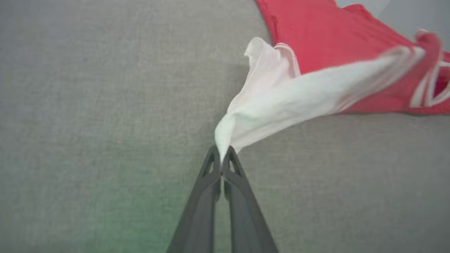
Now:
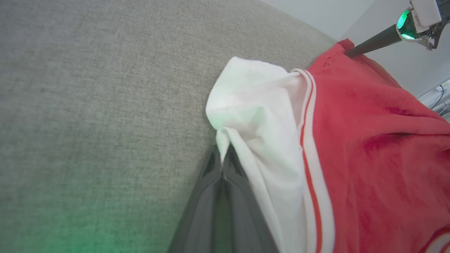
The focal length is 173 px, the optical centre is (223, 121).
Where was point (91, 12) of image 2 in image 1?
[203, 51]
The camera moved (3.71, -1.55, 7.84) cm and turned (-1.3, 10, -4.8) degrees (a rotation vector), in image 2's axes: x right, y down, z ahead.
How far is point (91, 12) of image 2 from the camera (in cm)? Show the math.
Match in image 1: (203, 51)
Lens distortion: too large to triangulate
Estimated depth ~ 10.9 cm
